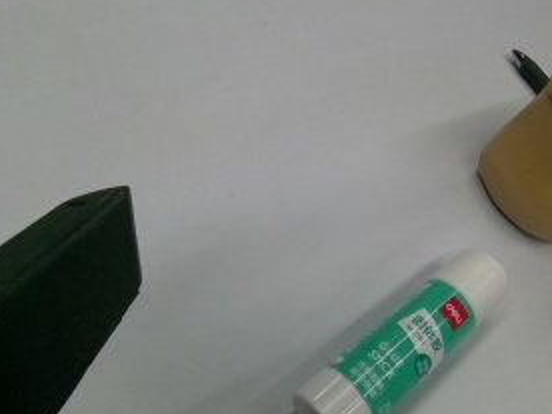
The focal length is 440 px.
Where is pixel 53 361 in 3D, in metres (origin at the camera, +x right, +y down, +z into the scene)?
(-0.033, 0.023, 0.069)

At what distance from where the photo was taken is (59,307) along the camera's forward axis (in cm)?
7.0

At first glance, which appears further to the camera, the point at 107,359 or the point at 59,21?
the point at 59,21

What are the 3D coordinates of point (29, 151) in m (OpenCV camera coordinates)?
(-0.109, -0.025, 0.204)

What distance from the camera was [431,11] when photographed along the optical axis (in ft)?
1.07

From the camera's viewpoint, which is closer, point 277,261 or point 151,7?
point 277,261

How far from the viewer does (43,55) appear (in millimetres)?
240

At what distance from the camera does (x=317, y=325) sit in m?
0.17

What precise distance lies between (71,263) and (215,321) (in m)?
0.10

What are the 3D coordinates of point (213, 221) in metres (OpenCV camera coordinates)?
(-0.027, 0.006, 0.195)

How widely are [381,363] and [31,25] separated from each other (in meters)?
0.25

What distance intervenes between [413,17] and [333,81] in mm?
111

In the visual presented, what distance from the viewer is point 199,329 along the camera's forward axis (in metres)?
0.17

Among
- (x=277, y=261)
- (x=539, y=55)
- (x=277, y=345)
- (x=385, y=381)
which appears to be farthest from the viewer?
(x=539, y=55)

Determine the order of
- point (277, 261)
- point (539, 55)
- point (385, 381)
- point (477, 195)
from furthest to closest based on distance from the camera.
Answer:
point (539, 55) → point (477, 195) → point (277, 261) → point (385, 381)

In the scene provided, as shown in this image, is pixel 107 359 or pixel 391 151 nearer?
pixel 107 359

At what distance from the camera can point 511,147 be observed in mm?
204

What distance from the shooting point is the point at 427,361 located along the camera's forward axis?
0.15 m

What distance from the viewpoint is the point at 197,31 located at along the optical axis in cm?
26.9

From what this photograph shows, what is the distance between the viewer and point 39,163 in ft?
0.66

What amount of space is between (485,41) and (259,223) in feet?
0.79

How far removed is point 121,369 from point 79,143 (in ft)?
0.35

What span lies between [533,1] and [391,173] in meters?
0.28
